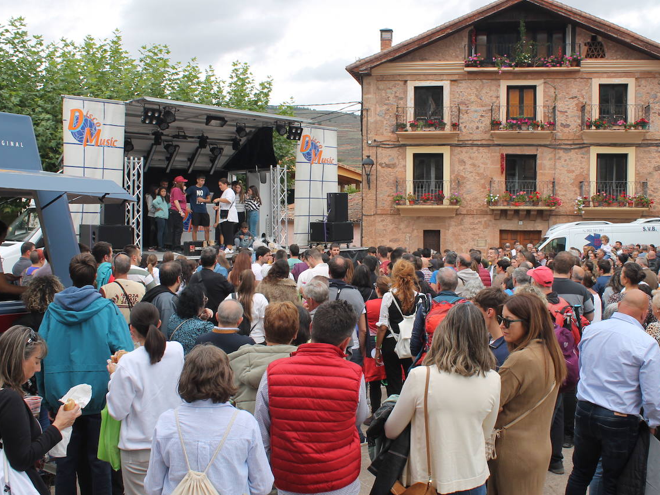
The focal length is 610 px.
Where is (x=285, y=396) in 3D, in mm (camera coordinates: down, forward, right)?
(693, 2854, -204)

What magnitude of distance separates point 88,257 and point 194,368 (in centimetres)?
216

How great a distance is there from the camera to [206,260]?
6.34 m

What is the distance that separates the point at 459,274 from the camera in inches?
256

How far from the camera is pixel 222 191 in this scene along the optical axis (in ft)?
50.7

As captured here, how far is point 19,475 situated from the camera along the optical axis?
9.07ft

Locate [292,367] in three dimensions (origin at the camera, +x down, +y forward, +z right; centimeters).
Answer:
(56, 289, -17)

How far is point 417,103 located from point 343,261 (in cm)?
1830

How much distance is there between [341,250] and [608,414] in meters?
11.7

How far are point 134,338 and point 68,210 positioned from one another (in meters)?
3.06

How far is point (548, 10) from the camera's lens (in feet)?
73.1

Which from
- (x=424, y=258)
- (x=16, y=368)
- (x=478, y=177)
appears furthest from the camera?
(x=478, y=177)

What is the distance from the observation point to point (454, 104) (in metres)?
22.9

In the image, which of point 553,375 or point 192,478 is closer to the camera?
point 192,478

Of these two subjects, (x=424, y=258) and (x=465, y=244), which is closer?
(x=424, y=258)

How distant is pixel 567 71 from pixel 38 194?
68.0 feet

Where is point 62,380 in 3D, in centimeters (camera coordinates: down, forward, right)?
(85, 400, -171)

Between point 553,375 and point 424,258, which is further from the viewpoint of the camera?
point 424,258

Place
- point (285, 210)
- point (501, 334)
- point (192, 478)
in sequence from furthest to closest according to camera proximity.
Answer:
point (285, 210)
point (501, 334)
point (192, 478)

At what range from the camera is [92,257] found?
4500 mm

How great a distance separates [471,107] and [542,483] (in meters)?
21.1

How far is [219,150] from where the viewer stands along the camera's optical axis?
16718 mm

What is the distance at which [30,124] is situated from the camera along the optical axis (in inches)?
262
